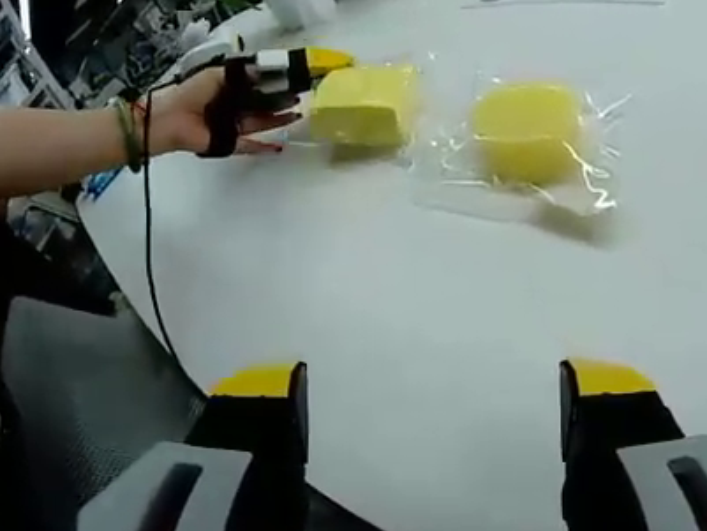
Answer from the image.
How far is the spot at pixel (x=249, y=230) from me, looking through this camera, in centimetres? 36.6 centimetres or so.
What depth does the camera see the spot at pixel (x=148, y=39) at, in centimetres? It's 471.8 centimetres away.
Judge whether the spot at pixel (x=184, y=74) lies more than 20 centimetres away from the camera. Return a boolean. True
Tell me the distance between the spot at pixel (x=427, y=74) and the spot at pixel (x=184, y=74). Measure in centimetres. 27.0 centimetres or so.
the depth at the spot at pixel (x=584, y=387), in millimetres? 79 millimetres, roughly.
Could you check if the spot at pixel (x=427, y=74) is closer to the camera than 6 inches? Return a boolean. False
